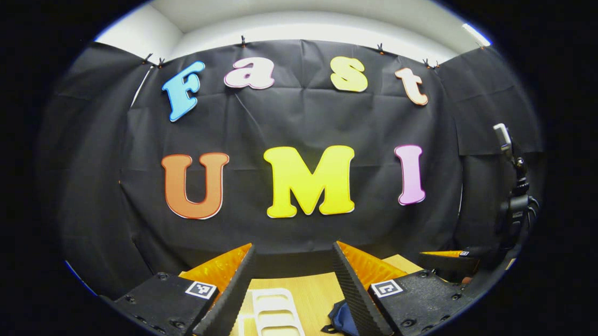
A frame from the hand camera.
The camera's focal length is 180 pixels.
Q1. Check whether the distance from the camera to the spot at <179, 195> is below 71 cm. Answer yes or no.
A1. Yes

